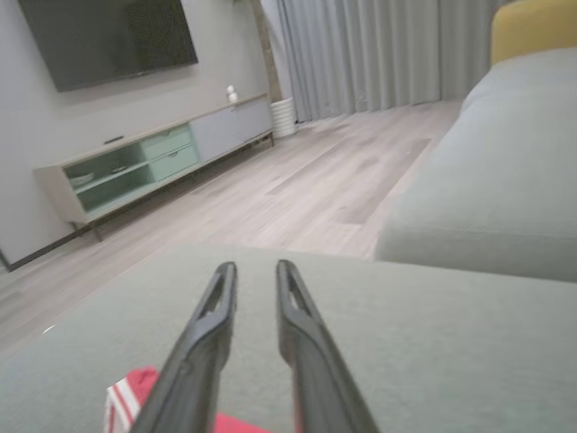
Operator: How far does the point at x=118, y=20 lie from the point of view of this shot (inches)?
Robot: 85.9 inches.
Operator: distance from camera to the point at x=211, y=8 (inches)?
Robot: 117.0 inches.
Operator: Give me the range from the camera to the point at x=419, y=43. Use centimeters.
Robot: 333.3 centimeters.
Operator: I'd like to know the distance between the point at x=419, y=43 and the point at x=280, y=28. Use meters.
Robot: 1.508 meters.
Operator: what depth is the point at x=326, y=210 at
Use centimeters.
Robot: 155.7 centimeters.
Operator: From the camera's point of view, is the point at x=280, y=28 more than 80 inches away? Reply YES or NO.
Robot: YES.
